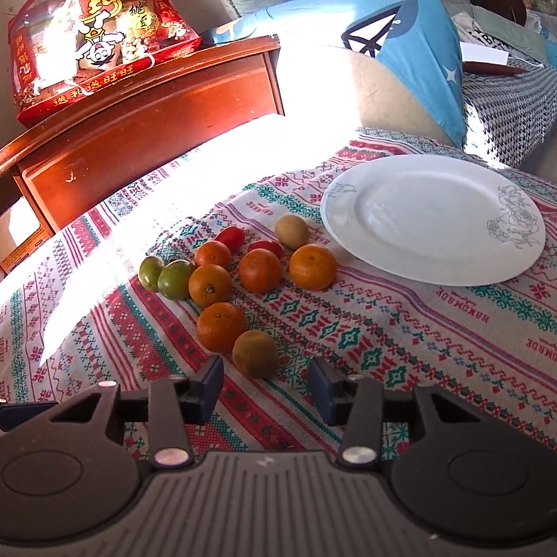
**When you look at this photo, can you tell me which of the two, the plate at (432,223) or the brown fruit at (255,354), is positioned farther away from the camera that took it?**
the plate

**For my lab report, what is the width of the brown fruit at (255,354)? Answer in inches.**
about 1.0 inches

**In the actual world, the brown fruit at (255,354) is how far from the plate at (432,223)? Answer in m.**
about 0.183 meters

